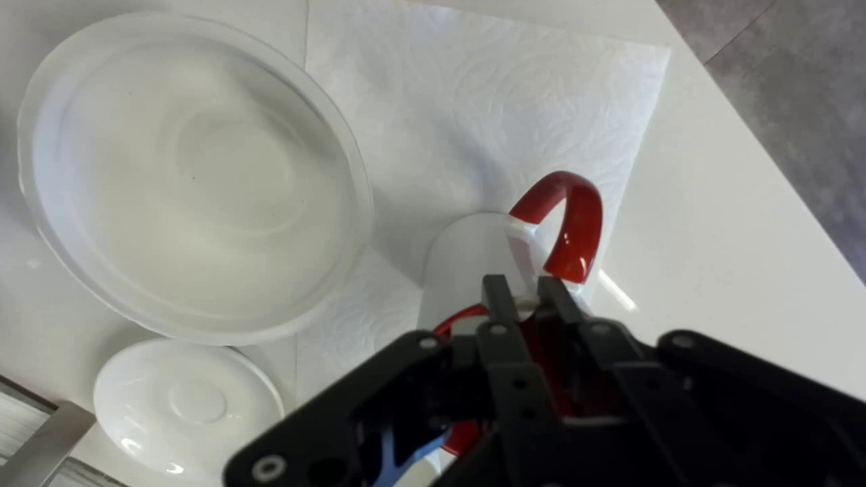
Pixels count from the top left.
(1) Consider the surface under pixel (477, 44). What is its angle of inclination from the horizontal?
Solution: 2 degrees
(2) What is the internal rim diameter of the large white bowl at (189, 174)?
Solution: 14 centimeters
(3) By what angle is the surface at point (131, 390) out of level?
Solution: 19 degrees
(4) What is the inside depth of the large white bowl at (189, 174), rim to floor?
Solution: 5 centimeters
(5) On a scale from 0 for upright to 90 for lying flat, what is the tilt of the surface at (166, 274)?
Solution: 16 degrees
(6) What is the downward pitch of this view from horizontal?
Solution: 65 degrees
